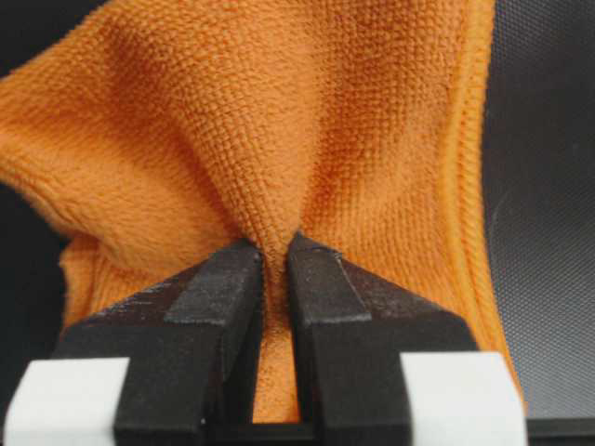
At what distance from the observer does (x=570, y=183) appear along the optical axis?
17.0 centimetres

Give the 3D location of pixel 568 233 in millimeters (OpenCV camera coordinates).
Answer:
(83, 4, 173)

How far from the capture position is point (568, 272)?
0.576 feet

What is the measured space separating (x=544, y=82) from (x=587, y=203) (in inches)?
1.49

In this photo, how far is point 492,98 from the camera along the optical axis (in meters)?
0.164

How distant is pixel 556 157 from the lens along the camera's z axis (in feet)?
0.550

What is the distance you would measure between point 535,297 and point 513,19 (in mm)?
81

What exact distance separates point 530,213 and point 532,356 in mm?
45

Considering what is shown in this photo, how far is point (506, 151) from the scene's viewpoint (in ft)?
0.549

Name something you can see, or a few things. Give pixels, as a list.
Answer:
- soft orange microfibre towel (279, 129)

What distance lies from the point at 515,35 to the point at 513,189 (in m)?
0.043

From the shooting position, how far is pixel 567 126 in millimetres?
166

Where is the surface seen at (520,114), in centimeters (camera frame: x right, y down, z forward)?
(6.5, -2.9, 16.5)

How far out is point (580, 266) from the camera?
17.5 cm

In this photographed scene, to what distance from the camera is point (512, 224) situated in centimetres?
17.3
